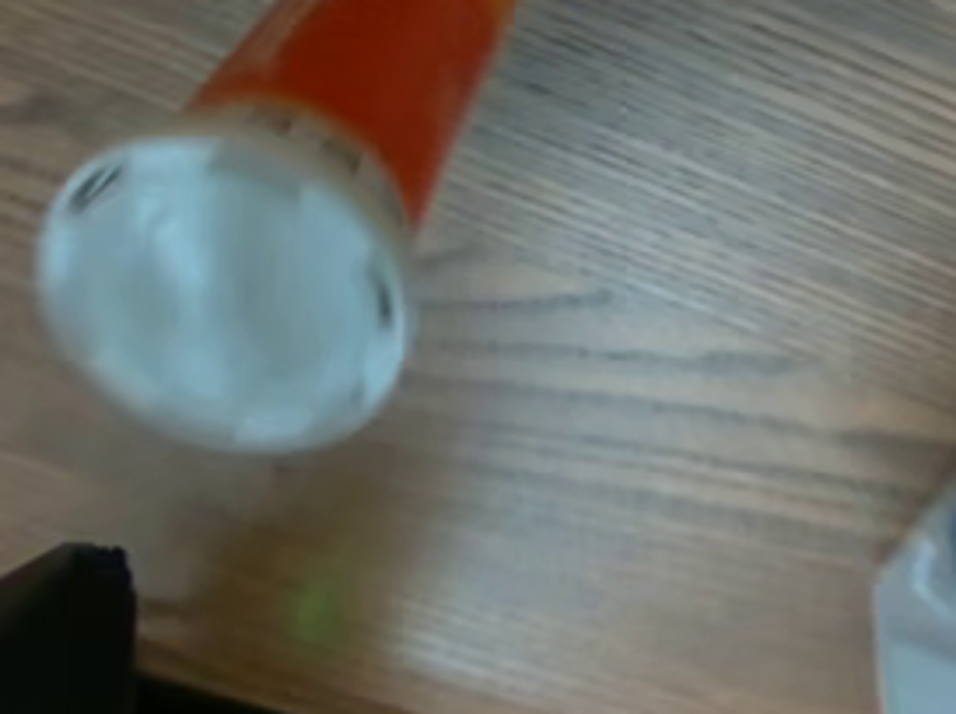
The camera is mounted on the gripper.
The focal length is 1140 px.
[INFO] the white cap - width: 3.4 cm.
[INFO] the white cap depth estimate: 9.9 cm.
